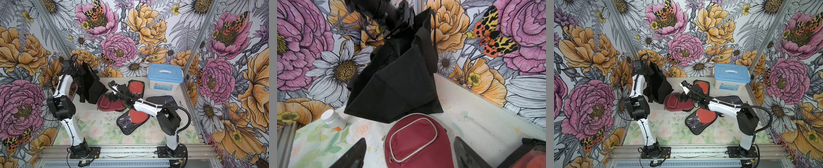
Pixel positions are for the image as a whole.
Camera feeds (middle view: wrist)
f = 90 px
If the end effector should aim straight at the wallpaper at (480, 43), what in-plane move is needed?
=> 280 mm to the right, then 67 mm up.
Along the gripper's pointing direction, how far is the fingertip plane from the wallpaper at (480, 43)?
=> 345 mm.
